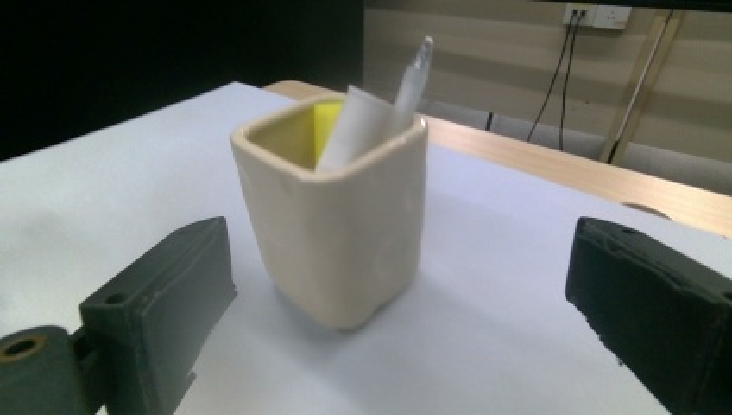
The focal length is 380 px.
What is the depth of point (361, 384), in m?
0.19
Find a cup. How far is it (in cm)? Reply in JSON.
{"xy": [337, 220], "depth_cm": 16.2}
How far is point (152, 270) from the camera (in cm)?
6.8
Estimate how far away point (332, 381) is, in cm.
19.3
